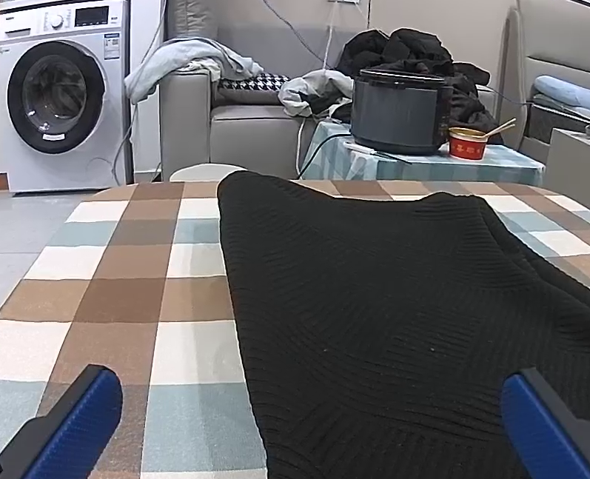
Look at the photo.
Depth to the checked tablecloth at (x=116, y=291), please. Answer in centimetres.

I'd say 37.2 centimetres.

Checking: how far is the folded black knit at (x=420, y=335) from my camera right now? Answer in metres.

About 0.289 metres.

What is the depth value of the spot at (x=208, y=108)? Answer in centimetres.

It's roughly 200.2 centimetres from the lens.

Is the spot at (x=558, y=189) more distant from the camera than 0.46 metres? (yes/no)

Yes

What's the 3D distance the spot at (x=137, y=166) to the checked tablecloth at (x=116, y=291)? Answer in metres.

Roughly 2.182 metres in a straight line.

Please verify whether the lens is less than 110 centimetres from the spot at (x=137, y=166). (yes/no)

No

